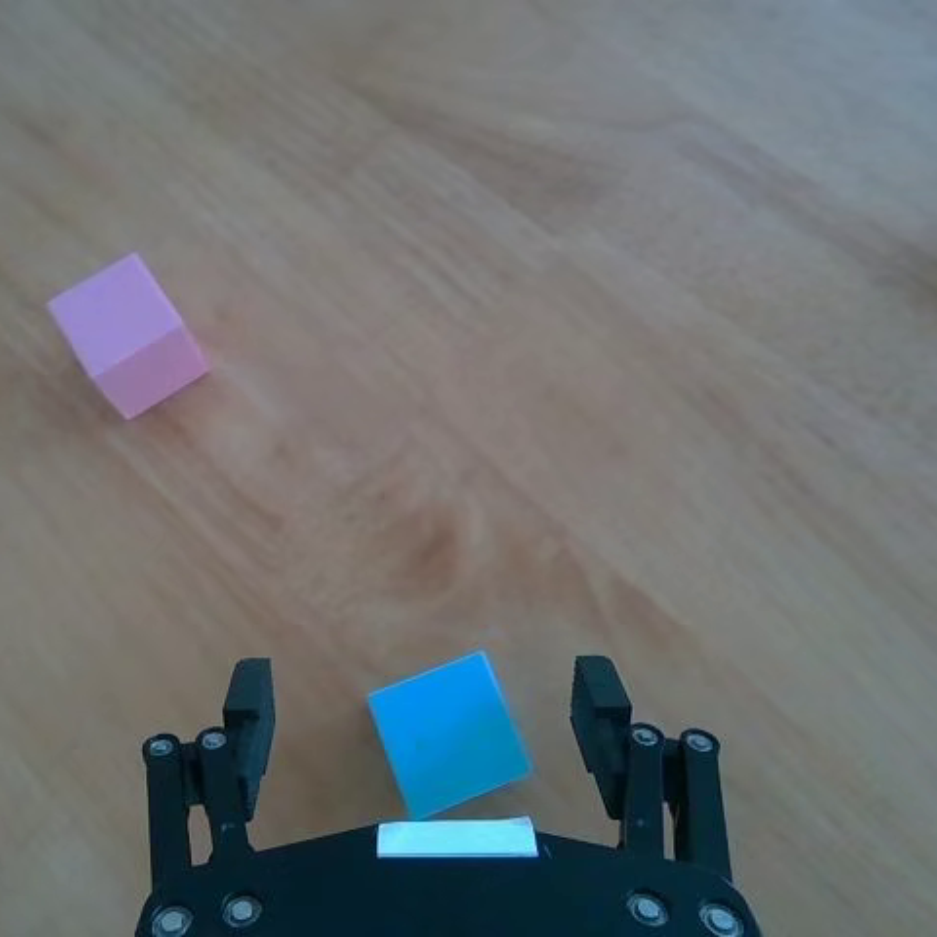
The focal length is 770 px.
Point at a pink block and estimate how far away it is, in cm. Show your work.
Pixel: (131, 340)
Edge pixels: (91, 275), (165, 397)
Span in pixels = √((165 − 91)² + (397 − 275)²) = 143 px
Actual span ≈ 4.1 cm
Depth = focal length × actual span ÷ span in pixels = 770 × 4.1 ÷ 143 = 22.1 cm
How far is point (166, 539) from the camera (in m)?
0.228
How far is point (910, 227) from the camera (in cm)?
25.1
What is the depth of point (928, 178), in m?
0.256
